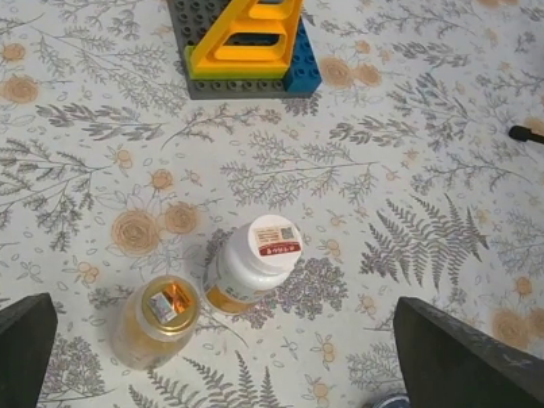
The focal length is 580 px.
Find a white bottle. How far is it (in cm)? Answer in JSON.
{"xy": [258, 256], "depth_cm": 38.4}
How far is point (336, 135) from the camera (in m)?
0.583
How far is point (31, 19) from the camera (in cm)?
52.8
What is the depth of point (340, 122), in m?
0.591
